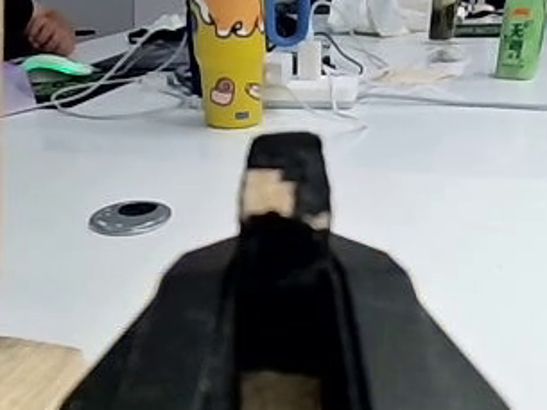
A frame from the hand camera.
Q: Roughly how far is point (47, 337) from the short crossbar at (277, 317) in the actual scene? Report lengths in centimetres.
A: 20.6 cm
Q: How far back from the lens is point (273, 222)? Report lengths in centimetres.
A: 7.7 cm
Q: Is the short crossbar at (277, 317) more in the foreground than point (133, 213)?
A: Yes
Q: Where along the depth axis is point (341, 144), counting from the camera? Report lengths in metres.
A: 0.531 m
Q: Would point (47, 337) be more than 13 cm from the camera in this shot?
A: Yes
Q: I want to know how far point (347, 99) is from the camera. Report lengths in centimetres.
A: 71.0 cm
